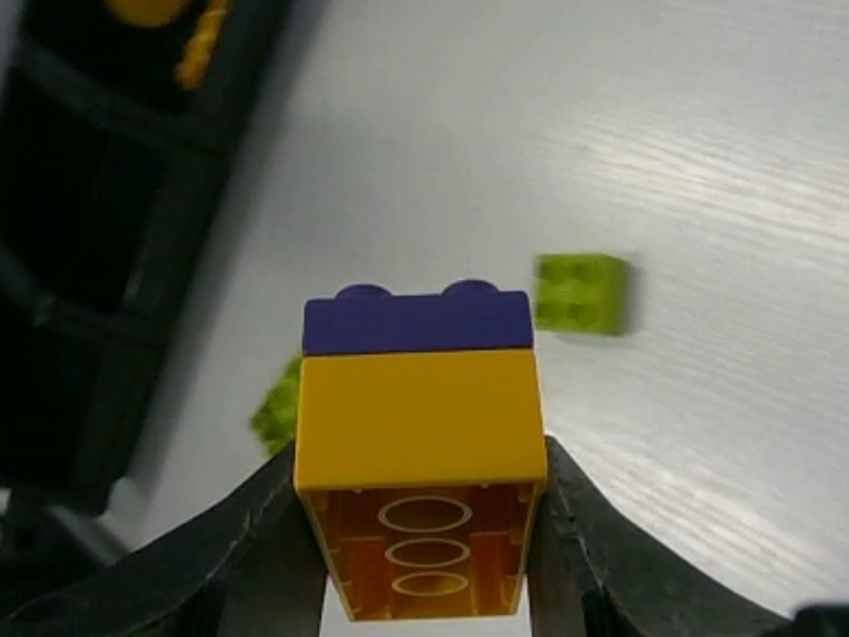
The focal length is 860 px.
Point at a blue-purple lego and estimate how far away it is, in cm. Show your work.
Location: (419, 322)
Endpoints: (306, 322), (531, 313)
Size in the image = √((531 - 306)² + (322 - 313)²) = 225 px
Actual size ≈ 3.1 cm
Distance from the camera = focal length × actual size / size in the image = 860 × 3.1 / 225 = 11.8 cm
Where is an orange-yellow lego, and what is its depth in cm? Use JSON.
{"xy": [419, 423], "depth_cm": 11.2}
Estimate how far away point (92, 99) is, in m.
0.468
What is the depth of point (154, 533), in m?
0.549
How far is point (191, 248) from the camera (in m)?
0.505
